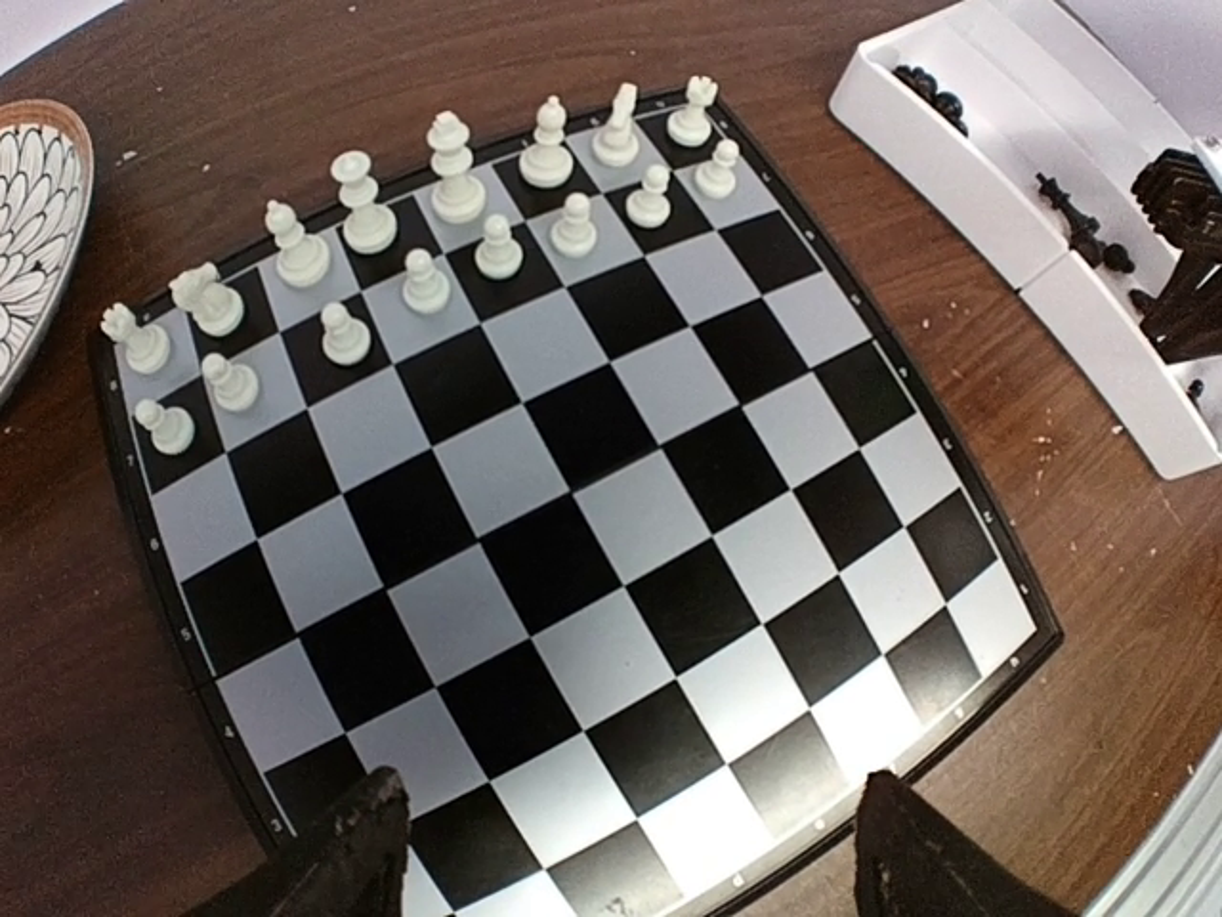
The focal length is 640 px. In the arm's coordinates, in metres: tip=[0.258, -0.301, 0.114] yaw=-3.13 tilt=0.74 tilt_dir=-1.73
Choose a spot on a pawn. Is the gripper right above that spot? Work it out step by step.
Pawn: pixel (172, 428)
Spot straight below the gripper: (588, 748)
Error right in the image ≈ -0.139 m
Error up in the image ≈ 0.089 m
Image right, in the arm's axes = (cos(yaw), sin(yaw)) = (cos(-3.13), sin(-3.13)) = (-1.000, -0.012)
Image up, in the arm's axes = (-sin(yaw), cos(yaw)) = (0.012, -1.000)
Move = error right × image right + error up × image up = -0.139 × (-1.000, -0.012) + 0.089 × (0.012, -1.000) = (0.140, -0.087) m
Target = tip + move = (0.258, -0.301) + (0.140, -0.087) = (0.398, -0.388) m
Length of the move = √(0.140² + (-0.087)²) = 0.165 m
Lined up (within 0.02 m)? 0.165 ≥ 0.02, so no
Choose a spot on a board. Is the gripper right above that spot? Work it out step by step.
Board: pixel (638, 554)
Spot straight below the gripper: (588, 748)
Error right in the image ≈ 0.015 m
Error up in the image ≈ 0.058 m
Image right, in the arm's axes = (cos(yaw), sin(yaw)) = (cos(-3.13), sin(-3.13)) = (-1.000, -0.012)
Image up, in the arm's axes = (-sin(yaw), cos(yaw)) = (0.012, -1.000)
Move = error right × image right + error up × image up = 0.015 × (-1.000, -0.012) + 0.058 × (0.012, -1.000) = (-0.014, -0.058) m
Target = tip + move = (0.258, -0.301) + (-0.014, -0.058) = (0.244, -0.359) m
Length of the move = √((-0.014)² + (-0.058)²) = 0.060 m
Lined up (within 0.02 m)? 0.060 ≥ 0.02, so no
